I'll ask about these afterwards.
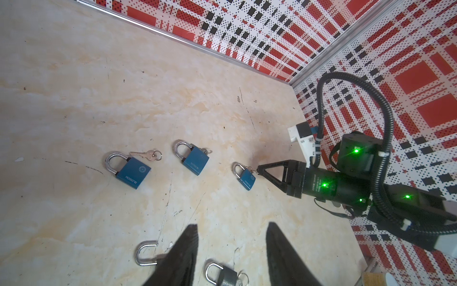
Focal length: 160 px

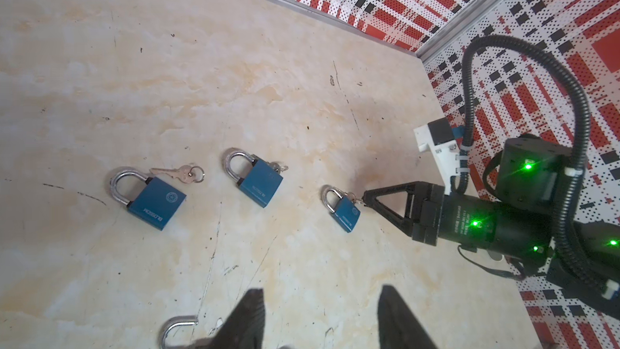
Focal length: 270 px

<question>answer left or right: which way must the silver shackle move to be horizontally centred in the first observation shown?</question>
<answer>right</answer>
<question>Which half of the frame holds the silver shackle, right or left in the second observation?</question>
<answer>left</answer>
